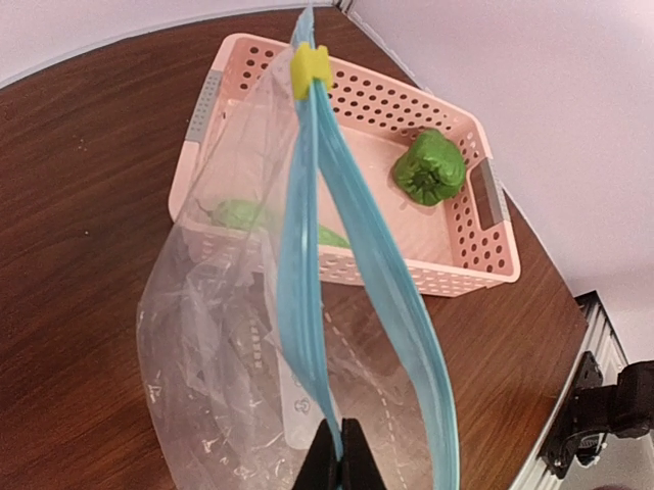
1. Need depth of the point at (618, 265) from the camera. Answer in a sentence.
The camera is separated from the point at (618, 265) by 42.8 cm.
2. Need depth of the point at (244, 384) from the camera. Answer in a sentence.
The camera is separated from the point at (244, 384) by 23.2 cm.
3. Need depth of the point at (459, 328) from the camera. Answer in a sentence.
The camera is separated from the point at (459, 328) by 34.5 cm.
